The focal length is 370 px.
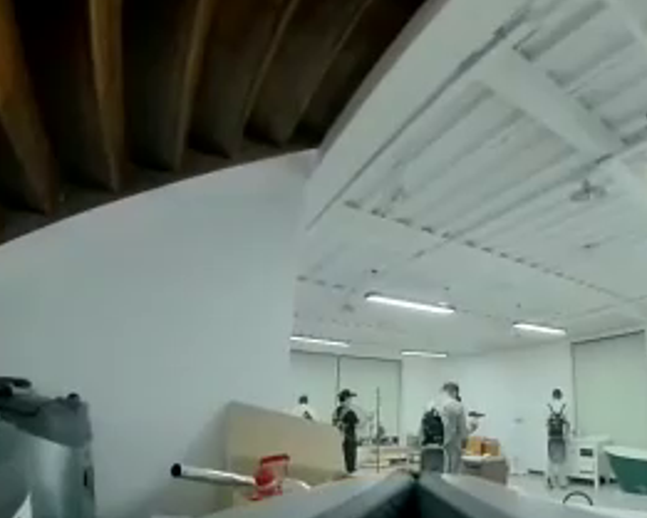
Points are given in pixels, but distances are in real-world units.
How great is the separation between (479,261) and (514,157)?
1.512 meters

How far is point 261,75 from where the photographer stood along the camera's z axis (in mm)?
1319

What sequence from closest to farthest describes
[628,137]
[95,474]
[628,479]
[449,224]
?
[95,474] < [628,137] < [449,224] < [628,479]

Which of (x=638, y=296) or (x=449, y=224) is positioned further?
(x=638, y=296)

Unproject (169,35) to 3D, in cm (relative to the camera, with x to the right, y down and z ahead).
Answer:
(-45.7, -63.6, 99.8)

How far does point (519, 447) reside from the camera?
179.64 inches

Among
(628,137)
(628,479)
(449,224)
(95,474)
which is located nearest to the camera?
(95,474)

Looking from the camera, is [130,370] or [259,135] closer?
[130,370]

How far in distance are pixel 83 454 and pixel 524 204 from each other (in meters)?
2.762

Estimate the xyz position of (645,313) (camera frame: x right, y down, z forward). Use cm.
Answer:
(421.8, 66.4, 374.5)

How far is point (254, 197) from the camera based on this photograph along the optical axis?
190.3 centimetres

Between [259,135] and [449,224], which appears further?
[449,224]

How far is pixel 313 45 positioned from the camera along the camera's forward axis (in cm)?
132.5

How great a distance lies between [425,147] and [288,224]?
2.961 feet

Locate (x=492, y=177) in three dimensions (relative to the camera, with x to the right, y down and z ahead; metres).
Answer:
(1.077, -0.555, 2.246)

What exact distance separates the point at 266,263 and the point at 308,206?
0.695 meters

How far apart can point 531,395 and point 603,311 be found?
171.1cm

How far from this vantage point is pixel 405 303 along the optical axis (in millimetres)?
4147

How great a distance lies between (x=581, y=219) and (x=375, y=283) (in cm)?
225.5

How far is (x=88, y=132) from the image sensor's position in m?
1.177

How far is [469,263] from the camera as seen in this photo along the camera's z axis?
3.447 m

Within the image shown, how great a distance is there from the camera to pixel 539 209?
8.139ft

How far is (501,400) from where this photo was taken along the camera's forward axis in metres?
4.985
